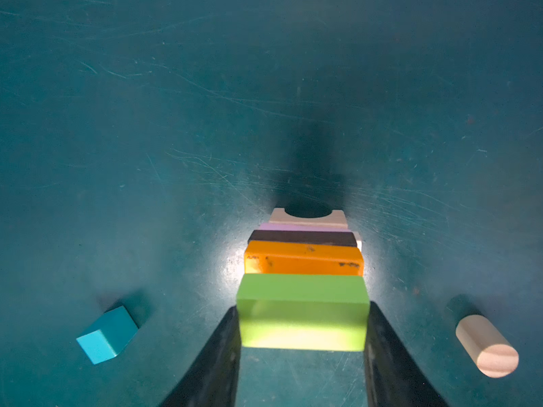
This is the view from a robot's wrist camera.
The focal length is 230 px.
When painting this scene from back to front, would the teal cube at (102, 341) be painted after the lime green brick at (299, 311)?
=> no
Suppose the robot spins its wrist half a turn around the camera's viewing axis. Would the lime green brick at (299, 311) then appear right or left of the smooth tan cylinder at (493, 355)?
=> right
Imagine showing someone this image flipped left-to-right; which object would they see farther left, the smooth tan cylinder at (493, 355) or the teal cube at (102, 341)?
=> the smooth tan cylinder
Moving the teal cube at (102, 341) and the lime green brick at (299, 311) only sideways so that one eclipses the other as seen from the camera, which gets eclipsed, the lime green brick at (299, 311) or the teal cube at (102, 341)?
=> the teal cube
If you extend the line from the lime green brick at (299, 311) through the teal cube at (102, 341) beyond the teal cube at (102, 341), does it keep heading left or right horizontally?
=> left
